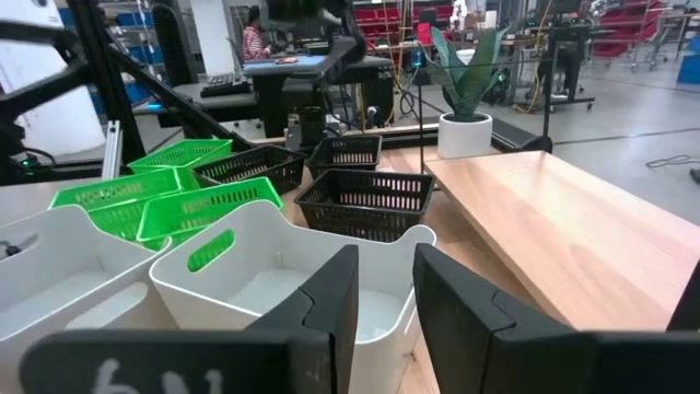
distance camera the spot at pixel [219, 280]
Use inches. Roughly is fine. 13 in from the camera.
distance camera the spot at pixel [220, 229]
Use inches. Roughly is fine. 13 in from the camera.
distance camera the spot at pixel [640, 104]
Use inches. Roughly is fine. 128 in from the camera.
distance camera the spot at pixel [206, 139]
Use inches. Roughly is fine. 31 in from the camera.
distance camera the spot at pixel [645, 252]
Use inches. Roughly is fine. 12 in from the camera.
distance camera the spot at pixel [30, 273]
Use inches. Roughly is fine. 15 in from the camera.
